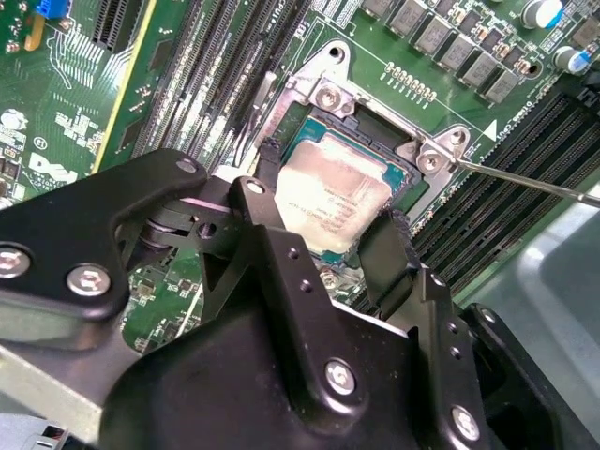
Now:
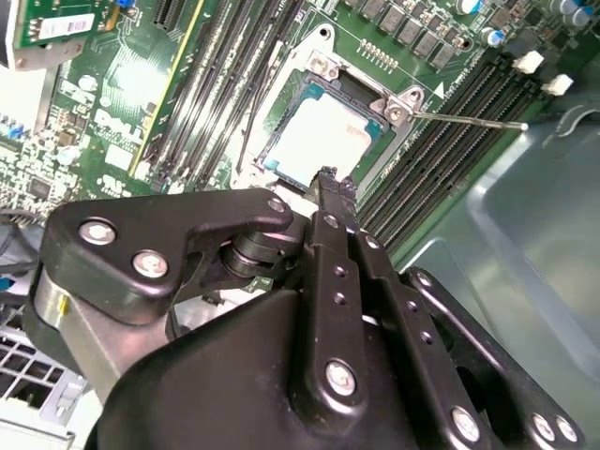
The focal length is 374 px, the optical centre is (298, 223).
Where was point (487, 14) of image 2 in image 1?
[567, 28]
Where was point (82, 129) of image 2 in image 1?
[14, 178]
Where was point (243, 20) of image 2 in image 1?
[221, 36]
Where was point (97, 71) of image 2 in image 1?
[26, 104]
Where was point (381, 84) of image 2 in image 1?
[412, 123]
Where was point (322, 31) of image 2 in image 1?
[333, 51]
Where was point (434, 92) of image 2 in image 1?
[484, 132]
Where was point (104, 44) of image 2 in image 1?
[31, 68]
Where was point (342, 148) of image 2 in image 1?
[358, 206]
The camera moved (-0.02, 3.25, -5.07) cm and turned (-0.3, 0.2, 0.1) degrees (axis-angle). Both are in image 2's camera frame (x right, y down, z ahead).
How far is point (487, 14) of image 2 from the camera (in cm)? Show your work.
In image 1: (567, 28)
Lens distortion: small
With the camera's turn undone = (567, 28) rotated by (0.3, -0.2, -0.1) degrees = (565, 26)
Parallax in x = 565 - 487 = 78 px
Pixels from centre = 565 - 298 = 267 px
Depth = (focal length * move right - pixels from centre * move ahead) / parallax = (374 * (-0.02) - 267 * (-5.07)) / 78 = (-7.48 - (-1353.69)) / 78 = 1346.21 / 78 = 17.3 cm
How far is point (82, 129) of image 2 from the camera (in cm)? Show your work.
In image 1: (14, 178)
Lens distortion: small
With the camera's turn undone = (14, 178) rotated by (0.3, -0.2, -0.1) degrees = (12, 176)
Parallax in x = 12 - 82 = -70 px
Pixels from centre = 12 - 298 = -286 px
Depth = (focal length * move right - pixels from centre * move ahead) / parallax = (374 * (-0.02) - (-286) * (-5.07)) / (-70) = (-7.48 - 1450.02) / (-70) = -1457.5 / (-70) = 20.8 cm
